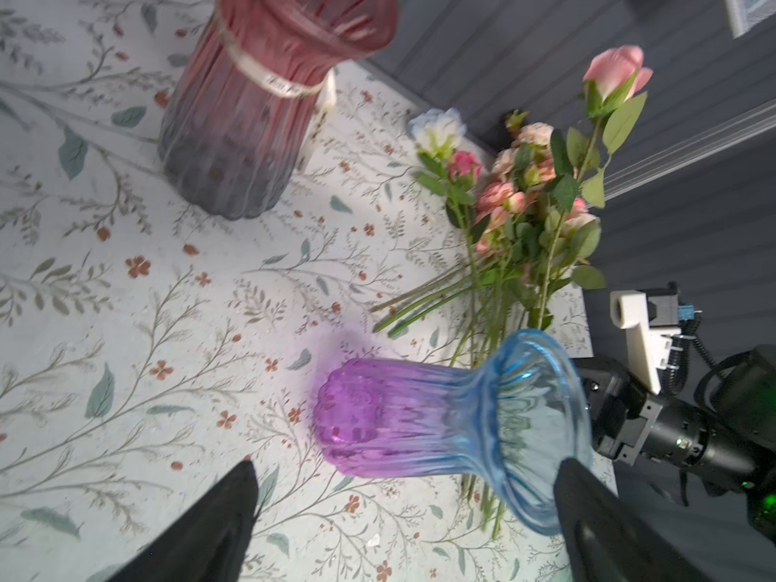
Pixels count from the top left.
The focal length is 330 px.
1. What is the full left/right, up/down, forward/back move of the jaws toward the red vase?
The fingertips need to go 11.3 centimetres to the left, 7.9 centimetres up and 17.9 centimetres forward.
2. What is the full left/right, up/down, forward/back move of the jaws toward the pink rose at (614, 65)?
The fingertips need to go 18.1 centimetres to the right, 12.4 centimetres up and 26.5 centimetres forward.
